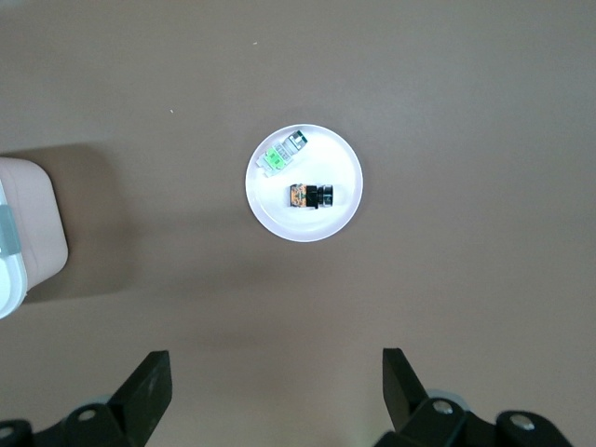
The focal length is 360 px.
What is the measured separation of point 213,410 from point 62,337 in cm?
30.2

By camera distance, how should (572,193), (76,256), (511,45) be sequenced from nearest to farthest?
(511,45) < (572,193) < (76,256)

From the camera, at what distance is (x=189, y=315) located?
627mm

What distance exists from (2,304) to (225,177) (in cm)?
34.5

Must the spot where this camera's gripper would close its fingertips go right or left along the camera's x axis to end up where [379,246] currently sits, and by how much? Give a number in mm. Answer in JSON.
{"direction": "right", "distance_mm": 142}

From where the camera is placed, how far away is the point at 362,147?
57.0 cm

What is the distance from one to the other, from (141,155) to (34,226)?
183 mm

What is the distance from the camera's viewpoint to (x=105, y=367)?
64.9 centimetres

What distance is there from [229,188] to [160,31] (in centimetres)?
26.1

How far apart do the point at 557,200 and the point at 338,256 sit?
0.363m

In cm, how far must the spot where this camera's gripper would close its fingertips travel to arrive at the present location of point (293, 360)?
50.6

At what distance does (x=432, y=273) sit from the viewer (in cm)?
60.2

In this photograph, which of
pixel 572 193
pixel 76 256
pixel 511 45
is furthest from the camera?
pixel 76 256

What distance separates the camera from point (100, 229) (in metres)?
0.605

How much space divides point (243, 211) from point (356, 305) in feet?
0.814

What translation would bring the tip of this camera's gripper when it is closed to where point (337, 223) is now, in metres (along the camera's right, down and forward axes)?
(0.071, -0.063, 0.418)

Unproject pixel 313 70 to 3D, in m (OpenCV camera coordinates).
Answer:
(0.020, -0.238, 0.552)

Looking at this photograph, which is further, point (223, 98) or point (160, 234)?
point (160, 234)

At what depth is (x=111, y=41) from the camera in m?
0.552

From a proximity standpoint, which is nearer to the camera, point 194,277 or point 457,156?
point 457,156

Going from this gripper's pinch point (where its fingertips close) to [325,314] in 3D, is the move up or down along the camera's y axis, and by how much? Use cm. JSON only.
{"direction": "down", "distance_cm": 9.4}

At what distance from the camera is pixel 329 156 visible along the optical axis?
569mm

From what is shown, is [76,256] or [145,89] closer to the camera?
[145,89]

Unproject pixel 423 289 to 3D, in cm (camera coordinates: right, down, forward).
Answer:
(20.7, 10.8, 60.7)

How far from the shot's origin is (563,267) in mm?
593

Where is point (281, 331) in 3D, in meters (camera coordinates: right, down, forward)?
(-0.032, 0.185, 0.628)

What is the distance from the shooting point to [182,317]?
628 millimetres
